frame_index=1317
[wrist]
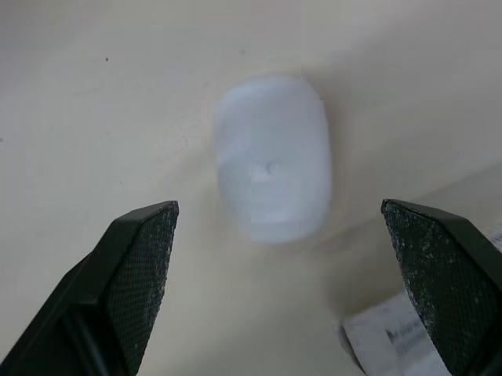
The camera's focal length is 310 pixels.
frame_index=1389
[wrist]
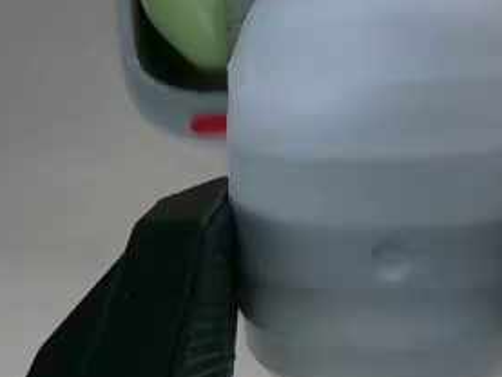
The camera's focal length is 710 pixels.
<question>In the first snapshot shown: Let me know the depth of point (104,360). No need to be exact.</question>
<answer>2 inches.</answer>
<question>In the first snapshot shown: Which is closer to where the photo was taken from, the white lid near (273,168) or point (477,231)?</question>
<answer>Point (477,231).</answer>
